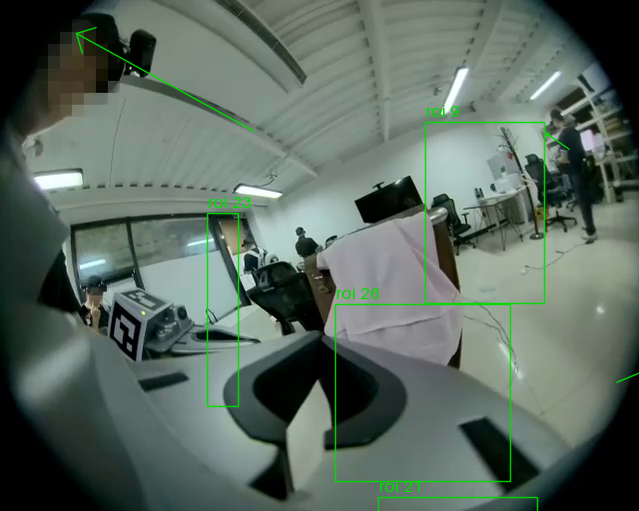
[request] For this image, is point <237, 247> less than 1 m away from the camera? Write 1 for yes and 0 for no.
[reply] 0
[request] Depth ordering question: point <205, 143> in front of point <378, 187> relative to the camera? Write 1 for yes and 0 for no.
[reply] 1
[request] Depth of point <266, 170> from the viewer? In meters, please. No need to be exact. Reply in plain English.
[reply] About 2.7 m from the camera.
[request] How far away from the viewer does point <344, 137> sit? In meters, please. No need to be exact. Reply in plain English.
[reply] Estimated at 2.5 m.
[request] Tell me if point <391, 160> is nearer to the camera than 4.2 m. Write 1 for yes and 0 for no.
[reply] 1
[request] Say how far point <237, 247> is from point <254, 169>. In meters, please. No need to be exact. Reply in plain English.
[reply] I'd say 1.7 m.
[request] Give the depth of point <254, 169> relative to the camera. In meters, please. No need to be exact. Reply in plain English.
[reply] Roughly 2.5 m from the viewpoint.
